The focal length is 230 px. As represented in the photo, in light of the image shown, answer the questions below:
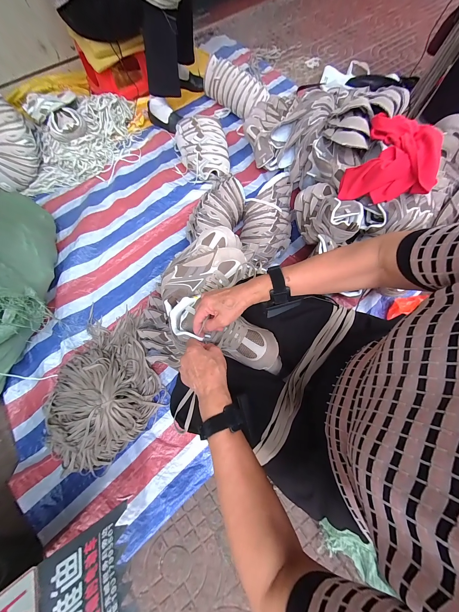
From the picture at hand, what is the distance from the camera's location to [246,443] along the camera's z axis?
31.1 centimetres

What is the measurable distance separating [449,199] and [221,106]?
1085 mm

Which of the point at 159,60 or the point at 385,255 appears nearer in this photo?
the point at 385,255

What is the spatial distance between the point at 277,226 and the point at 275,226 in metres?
0.01

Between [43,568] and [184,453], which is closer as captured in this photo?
[43,568]

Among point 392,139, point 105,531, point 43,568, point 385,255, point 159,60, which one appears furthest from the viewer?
point 159,60

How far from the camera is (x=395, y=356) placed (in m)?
0.25

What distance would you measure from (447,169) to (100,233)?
4.117 feet

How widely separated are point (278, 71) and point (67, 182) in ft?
4.16

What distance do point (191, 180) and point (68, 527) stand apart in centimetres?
129.6

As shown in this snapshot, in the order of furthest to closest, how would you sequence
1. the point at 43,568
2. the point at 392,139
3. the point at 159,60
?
the point at 159,60 → the point at 392,139 → the point at 43,568

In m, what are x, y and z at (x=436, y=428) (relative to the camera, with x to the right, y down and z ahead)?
(0.161, 0.095, 0.179)

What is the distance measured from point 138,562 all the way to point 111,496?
17.5 cm

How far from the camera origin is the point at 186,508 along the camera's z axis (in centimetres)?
67.0

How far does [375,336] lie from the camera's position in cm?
43.6

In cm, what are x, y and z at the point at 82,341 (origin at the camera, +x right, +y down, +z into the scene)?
(-52.5, 12.8, 81.9)

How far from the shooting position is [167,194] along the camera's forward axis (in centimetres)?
101.7

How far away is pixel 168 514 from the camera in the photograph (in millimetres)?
629

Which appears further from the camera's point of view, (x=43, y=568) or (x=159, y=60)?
(x=159, y=60)

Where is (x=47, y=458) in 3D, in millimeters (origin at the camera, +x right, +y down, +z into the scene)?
(-532, 447, 674)

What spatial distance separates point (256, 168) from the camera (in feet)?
3.38

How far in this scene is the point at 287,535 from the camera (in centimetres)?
25.3

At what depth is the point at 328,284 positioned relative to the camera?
372 millimetres
